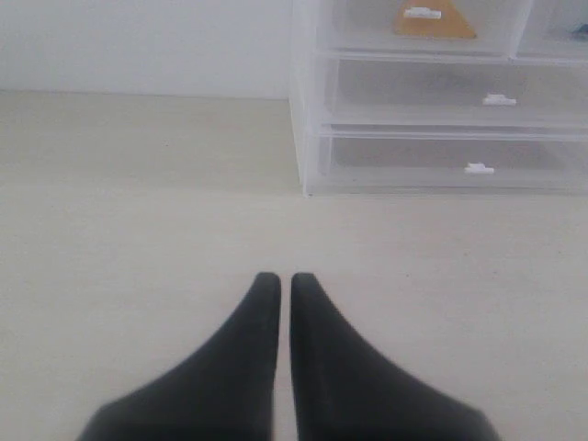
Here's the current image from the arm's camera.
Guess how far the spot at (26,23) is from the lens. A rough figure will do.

57 centimetres, roughly.

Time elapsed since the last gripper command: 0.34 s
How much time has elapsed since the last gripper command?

The time elapsed since the last gripper command is 0.34 s.

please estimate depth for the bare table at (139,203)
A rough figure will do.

Maybe 45 centimetres.

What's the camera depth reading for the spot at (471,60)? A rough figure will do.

40 centimetres, roughly.

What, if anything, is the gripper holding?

The gripper is not holding anything.

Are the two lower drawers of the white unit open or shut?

Shut

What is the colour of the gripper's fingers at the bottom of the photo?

Black

